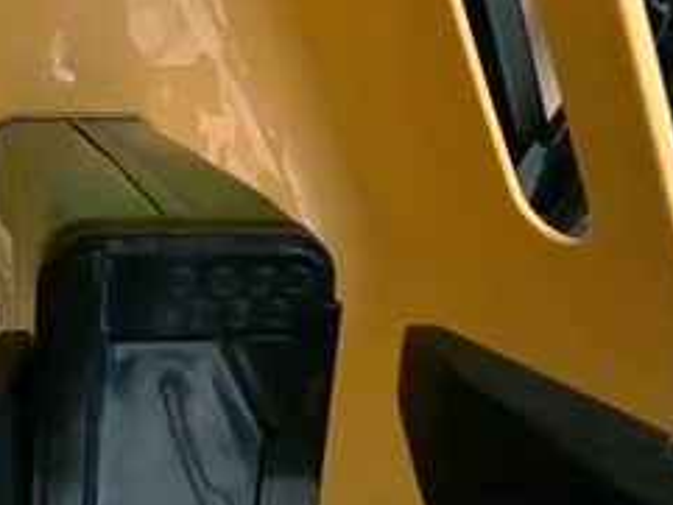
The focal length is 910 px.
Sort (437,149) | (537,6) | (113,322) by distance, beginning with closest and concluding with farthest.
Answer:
(113,322) → (537,6) → (437,149)

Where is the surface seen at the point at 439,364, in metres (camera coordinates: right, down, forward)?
(0.010, 0.012, 0.100)

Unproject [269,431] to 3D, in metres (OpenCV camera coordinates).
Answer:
(-0.007, 0.018, 0.094)

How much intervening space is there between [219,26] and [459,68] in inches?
2.11

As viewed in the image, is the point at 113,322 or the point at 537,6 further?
the point at 537,6

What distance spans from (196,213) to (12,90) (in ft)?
0.238

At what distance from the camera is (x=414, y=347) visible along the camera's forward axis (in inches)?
4.15

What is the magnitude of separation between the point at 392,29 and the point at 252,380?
64mm

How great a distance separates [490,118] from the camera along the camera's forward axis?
0.127 metres

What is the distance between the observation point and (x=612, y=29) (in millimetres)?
102

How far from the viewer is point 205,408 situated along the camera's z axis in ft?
0.298

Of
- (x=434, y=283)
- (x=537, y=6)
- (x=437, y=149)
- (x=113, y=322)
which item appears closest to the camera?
(x=113, y=322)

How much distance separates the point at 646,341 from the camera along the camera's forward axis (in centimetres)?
12.4

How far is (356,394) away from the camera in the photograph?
175 mm

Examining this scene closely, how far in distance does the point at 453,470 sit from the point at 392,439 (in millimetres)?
70

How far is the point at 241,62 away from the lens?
16.5cm

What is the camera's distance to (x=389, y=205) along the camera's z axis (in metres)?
0.163

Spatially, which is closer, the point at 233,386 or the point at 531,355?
the point at 233,386

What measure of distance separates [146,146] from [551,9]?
0.056 m

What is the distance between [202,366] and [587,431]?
0.113 feet

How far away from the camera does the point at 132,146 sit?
12.8 centimetres

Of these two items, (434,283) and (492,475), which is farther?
(434,283)

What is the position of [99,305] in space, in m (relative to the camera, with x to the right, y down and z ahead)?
(-0.023, 0.005, 0.085)
